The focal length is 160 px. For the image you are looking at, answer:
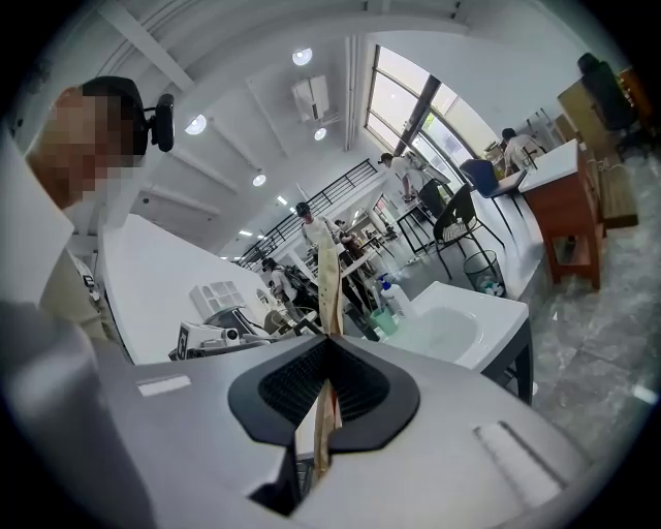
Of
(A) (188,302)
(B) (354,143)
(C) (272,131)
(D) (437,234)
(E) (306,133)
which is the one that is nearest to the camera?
(D) (437,234)

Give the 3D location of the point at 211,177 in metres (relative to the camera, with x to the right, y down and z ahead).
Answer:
(-3.798, -2.650, 3.959)

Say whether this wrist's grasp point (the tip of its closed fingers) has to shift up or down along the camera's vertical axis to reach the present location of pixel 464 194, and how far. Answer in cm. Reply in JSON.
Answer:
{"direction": "up", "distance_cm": 54.8}

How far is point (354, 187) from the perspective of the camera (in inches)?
225.12

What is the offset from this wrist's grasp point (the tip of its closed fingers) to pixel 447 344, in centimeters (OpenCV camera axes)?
(33.4, 18.2, 23.7)

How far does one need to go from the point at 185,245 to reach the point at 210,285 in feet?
3.822

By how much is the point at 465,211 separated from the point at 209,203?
6721mm

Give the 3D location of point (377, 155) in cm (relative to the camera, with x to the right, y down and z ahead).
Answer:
(182.3, -401.9, 524.3)

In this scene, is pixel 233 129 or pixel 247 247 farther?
pixel 247 247

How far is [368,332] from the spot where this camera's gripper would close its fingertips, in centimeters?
51.3

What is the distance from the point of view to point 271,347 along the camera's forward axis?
82 millimetres

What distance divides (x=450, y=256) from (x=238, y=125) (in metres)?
5.603

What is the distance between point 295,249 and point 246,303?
3119 millimetres

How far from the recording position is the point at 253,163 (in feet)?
14.865

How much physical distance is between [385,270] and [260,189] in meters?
5.317

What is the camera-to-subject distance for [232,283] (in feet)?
10.893

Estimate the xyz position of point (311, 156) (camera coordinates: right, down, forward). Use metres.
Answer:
(-0.757, -4.204, 5.674)

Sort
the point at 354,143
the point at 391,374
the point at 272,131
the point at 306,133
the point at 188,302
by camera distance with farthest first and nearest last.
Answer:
the point at 354,143 → the point at 306,133 → the point at 272,131 → the point at 188,302 → the point at 391,374

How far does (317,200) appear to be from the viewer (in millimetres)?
6060

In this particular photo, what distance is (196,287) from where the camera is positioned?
2.248 m

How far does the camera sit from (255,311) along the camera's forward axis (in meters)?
3.327

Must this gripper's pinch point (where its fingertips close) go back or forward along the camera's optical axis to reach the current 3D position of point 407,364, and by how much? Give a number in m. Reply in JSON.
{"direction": "back", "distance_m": 0.039}

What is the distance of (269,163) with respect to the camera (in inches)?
198.33

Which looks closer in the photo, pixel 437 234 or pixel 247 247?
pixel 437 234

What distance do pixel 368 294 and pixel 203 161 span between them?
18.337 ft

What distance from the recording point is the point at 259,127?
3600mm

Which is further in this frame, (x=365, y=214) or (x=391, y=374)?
(x=365, y=214)
